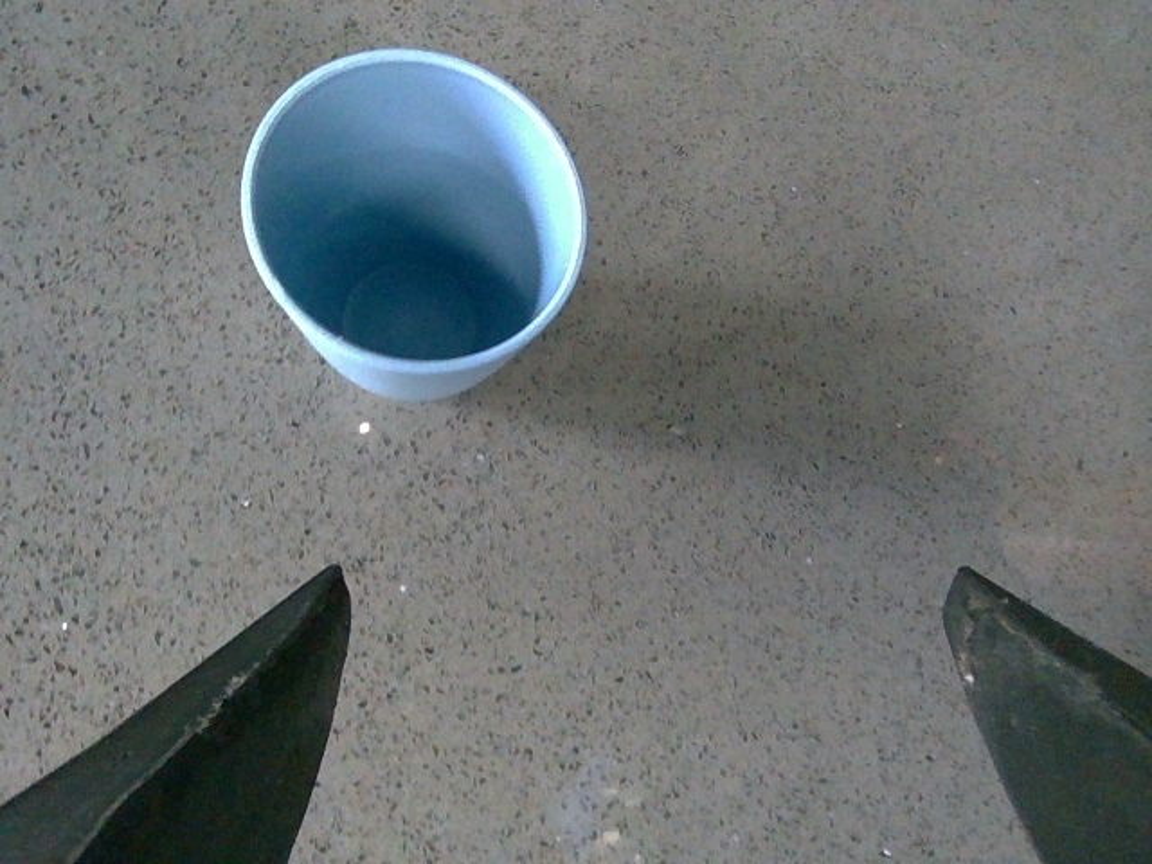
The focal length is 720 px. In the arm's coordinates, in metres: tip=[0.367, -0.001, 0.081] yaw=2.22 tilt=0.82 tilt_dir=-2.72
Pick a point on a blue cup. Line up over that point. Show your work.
Blue cup: at (414, 215)
Spot straight below the gripper: (481, 620)
Gap right in the picture: about -0.035 m
Gap up in the picture: about 0.127 m
Picture right, in the arm's axes = (cos(yaw), sin(yaw)) = (cos(2.22), sin(2.22)) = (-0.605, 0.797)
Picture up, in the arm's axes = (-sin(yaw), cos(yaw)) = (-0.797, -0.605)
Move = gap right * picture right + gap up * picture up = -0.035 * (-0.605, 0.797) + 0.127 * (-0.797, -0.605) = (-0.080, -0.105) m
Target = tip + move = (0.367, -0.001) + (-0.080, -0.105) = (0.287, -0.106) m
Distance to move = sqrt((-0.080)^2 + (-0.105)^2) = 0.132 m
Lined up to begin with (within 0.02 m)? 0.132 >= 0.02, so no
